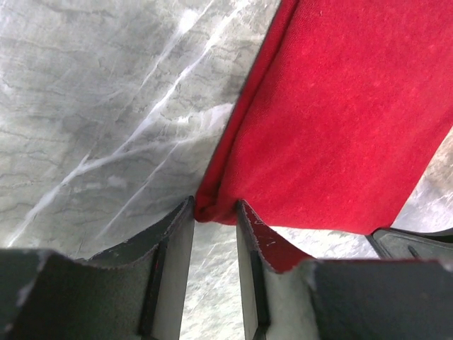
Prompt: Verify: TCP axis passes within 4.1 cm of the red cloth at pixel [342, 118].
Response: no

Prompt: Given the gripper's current pointing direction, how far ahead of the fingertips is the red cloth? Round it.
Response: Looking down the gripper's axis, the fingertips are behind the red cloth by 6 cm.

